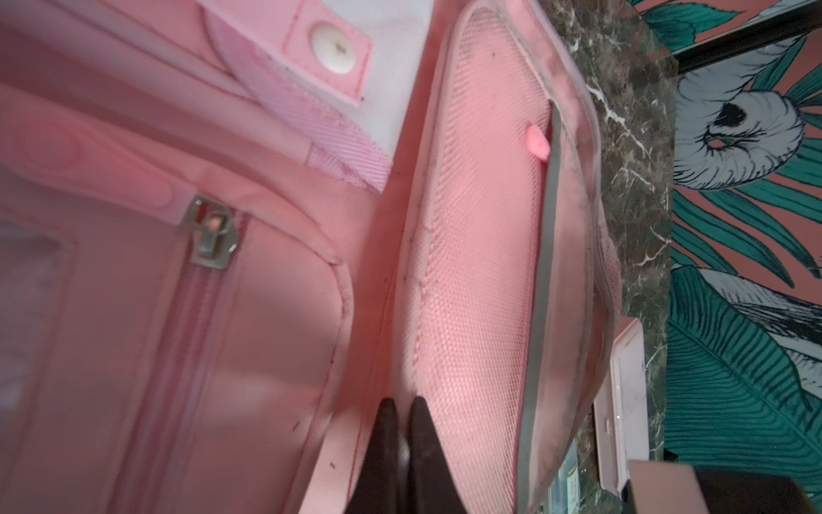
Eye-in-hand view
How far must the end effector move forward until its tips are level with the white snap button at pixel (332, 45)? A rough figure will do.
0.04 m
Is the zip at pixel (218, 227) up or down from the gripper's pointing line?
Up
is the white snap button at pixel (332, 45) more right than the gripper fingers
No
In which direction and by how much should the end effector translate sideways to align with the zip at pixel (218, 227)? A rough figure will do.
Left 0.05 m
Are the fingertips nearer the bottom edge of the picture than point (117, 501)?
No
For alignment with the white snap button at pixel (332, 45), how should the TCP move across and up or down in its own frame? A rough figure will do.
Left 0.02 m and up 0.10 m
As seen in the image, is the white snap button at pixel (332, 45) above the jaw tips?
Yes
